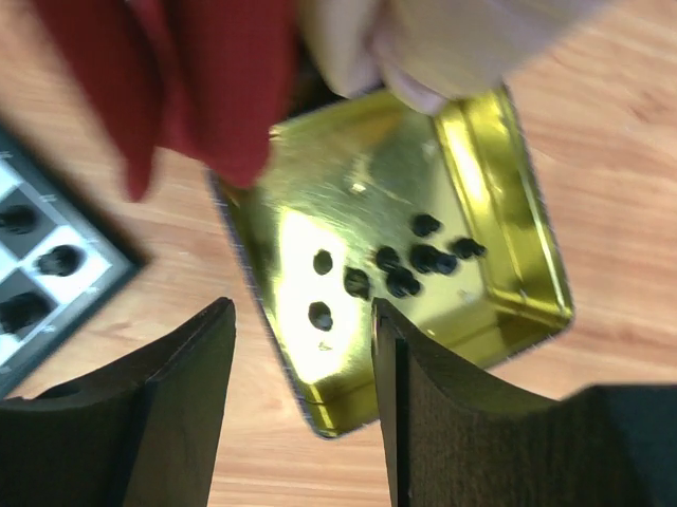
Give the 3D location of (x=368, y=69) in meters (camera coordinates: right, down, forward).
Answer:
(0.014, -0.084, 0.208)

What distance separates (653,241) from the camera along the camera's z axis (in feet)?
1.134

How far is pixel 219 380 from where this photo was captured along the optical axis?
0.119 metres

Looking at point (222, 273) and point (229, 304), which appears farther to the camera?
point (222, 273)

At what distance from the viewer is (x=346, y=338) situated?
298 mm

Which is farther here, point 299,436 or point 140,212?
point 299,436

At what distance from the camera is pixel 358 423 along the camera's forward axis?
253 millimetres

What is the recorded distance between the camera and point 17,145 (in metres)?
0.238

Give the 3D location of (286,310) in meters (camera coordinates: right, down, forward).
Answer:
(-0.033, 0.036, 0.288)

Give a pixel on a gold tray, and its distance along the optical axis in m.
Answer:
[500,211], 0.312 m

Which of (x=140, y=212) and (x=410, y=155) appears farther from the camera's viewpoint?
(x=410, y=155)

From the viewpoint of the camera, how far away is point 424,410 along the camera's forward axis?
7.3 centimetres

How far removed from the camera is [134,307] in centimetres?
27.1

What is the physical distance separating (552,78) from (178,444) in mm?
333

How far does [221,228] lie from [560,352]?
25.5cm

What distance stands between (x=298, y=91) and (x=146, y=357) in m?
0.186

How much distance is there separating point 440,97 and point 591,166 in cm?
16.8

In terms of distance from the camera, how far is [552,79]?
0.319 m
